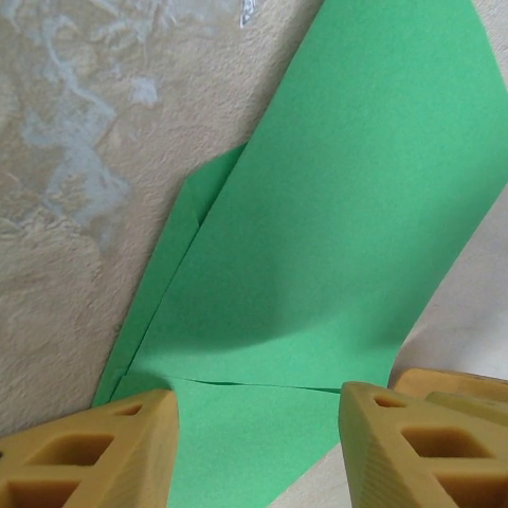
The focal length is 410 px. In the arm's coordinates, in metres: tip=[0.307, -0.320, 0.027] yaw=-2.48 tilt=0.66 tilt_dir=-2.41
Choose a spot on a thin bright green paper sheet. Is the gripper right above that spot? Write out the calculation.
Thin bright green paper sheet: pixel (386, 143)
Going straight down, the gripper lands at: (232, 382)
Error right in the picture ≈ 0.044 m
Error up in the picture ≈ 0.053 m
Picture right, in the arm's axes = (cos(yaw), sin(yaw)) = (cos(-2.48), sin(-2.48)) = (-0.789, -0.614)
Picture up, in the arm's axes = (-sin(yaw), cos(yaw)) = (0.614, -0.789)
Move = error right × picture right + error up × picture up = 0.044 × (-0.789, -0.614) + 0.053 × (0.614, -0.789) = (-0.002, -0.069) m
New position = tip + move = (0.307, -0.320) + (-0.002, -0.069) = (0.305, -0.389) m
Distance to move = √((-0.002)² + (-0.069)²) = 0.069 m
Lined up (within 0.02 m)? 0.069 ≥ 0.02, so no
